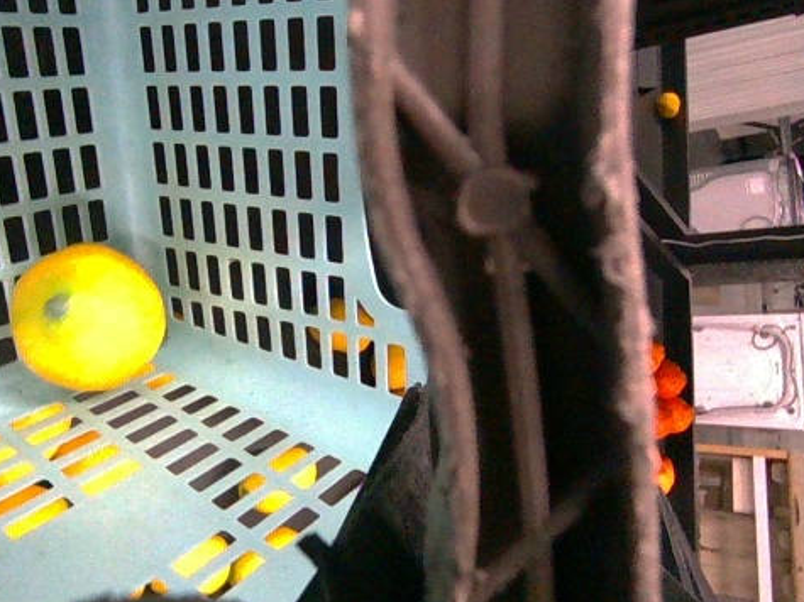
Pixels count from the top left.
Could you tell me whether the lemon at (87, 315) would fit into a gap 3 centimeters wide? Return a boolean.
False

